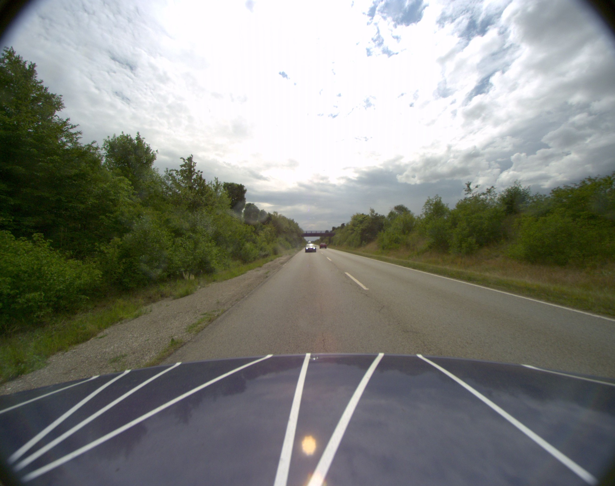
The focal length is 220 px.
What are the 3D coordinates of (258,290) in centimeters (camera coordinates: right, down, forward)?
(-180, 164, 781)

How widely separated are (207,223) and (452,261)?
16295 mm

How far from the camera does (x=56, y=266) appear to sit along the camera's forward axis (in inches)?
182

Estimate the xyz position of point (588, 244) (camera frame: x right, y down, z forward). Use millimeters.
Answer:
(11155, -51, 8599)

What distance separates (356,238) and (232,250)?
3510 cm

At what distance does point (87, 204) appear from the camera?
7316mm

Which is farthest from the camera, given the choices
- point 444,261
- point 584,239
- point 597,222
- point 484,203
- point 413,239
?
point 413,239

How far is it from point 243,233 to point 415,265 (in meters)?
13.7

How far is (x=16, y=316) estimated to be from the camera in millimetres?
3923

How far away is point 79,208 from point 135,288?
3188mm

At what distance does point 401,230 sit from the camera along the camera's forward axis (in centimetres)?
2954

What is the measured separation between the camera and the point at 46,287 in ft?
17.3

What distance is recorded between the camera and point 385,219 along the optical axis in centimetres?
4082

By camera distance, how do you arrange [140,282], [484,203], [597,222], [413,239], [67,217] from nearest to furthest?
[140,282], [67,217], [597,222], [484,203], [413,239]

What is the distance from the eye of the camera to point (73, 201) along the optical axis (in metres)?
7.65

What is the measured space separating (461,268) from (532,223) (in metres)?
3.63

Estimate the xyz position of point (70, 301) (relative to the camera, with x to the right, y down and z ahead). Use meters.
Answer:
(-5.71, 1.33, 5.19)

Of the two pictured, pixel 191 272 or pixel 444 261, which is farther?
pixel 444 261

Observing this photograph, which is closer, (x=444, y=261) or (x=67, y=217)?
(x=67, y=217)

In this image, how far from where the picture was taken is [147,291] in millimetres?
7651

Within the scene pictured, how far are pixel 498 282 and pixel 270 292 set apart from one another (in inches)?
333

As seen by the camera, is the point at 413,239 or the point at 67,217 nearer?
the point at 67,217

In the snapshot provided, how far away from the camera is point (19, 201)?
6.81 m
